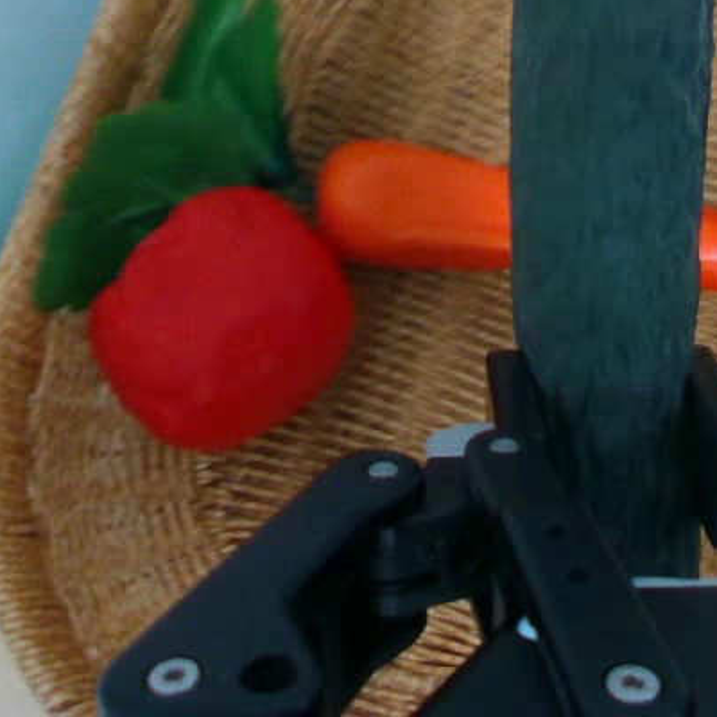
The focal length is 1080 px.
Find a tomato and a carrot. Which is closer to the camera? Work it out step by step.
Tomato: at (221, 327), depth ≈ 30.7 cm
Carrot: at (400, 205), depth ≈ 33.8 cm
Compare the depths: 30.7 < 33.8
Closer: tomato
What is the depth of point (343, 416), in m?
0.357
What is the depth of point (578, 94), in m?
0.169
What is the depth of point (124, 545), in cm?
34.0
